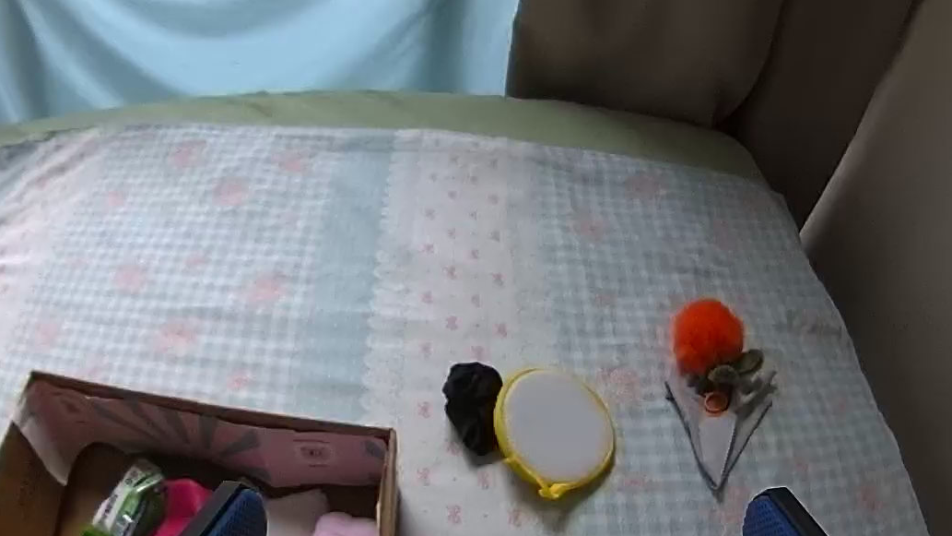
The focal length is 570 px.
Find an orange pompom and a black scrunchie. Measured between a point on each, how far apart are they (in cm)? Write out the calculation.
Orange pompom: pixel (706, 334), depth: about 50.9 cm
Black scrunchie: pixel (473, 400), depth: about 46.5 cm
Difference in the image plane: about 22.0 cm
Depth difference = 50.9 - 46.5 = 4.4 cm
Distance = sqrt(difference in the image plane^2 + depth difference^2) = sqrt(22.0^2 + 4.4^2) = 22.4 cm
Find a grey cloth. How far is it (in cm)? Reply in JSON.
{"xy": [729, 433], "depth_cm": 49.2}
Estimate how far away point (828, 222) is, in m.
0.859
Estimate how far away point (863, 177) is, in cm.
76.0
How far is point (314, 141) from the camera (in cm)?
68.4
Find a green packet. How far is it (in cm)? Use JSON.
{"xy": [125, 511], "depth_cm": 34.2}
